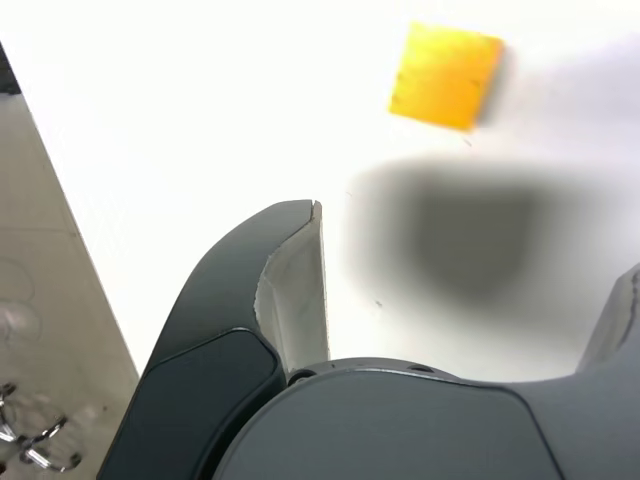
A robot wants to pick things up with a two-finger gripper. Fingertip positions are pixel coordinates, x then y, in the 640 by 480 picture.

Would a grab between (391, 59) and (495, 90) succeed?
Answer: Yes

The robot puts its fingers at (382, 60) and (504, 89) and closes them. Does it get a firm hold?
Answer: Yes

